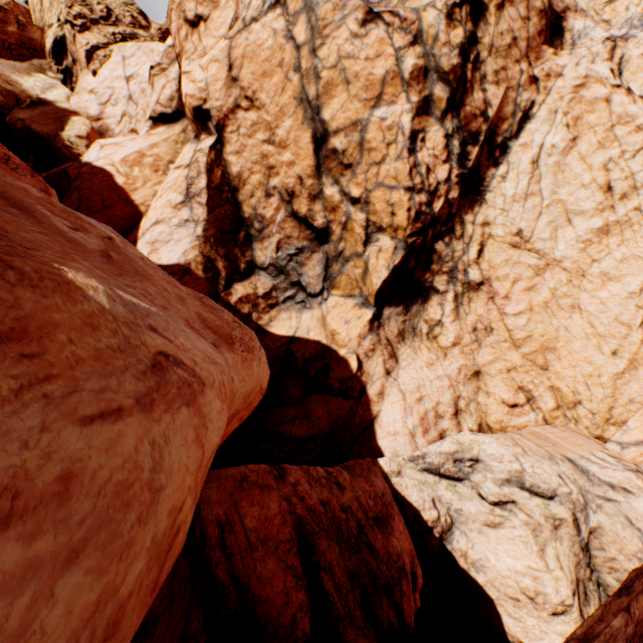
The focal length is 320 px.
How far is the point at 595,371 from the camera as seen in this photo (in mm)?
14820

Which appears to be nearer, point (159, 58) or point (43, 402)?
point (43, 402)

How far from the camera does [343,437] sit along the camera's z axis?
13.5m

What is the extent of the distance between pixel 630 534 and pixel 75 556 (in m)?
14.5

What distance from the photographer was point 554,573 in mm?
9922

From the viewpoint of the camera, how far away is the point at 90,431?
2197mm

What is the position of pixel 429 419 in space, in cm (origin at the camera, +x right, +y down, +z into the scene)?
(484, 439, 1441)

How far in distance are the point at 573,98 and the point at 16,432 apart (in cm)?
2246

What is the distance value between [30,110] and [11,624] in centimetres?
4583

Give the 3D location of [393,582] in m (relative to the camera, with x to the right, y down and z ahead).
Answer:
(1.87, 6.80, 8.39)

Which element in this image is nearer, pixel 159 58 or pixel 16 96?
pixel 159 58

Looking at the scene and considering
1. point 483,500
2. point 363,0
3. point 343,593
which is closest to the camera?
point 343,593

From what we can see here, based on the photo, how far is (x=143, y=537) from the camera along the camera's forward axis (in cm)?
230

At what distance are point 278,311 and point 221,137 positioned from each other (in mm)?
9594

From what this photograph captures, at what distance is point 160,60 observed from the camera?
21.5 meters

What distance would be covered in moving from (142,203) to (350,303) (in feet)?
43.1

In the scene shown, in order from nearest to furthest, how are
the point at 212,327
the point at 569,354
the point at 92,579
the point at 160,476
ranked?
the point at 92,579, the point at 160,476, the point at 212,327, the point at 569,354

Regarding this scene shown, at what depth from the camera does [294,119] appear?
15.4m

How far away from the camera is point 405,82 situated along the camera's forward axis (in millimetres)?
13844

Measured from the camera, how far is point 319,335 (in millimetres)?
16594

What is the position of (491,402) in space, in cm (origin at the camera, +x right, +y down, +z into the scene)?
(799, 380, 1509)

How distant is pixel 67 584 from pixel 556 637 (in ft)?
46.6

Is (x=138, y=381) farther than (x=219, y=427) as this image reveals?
No
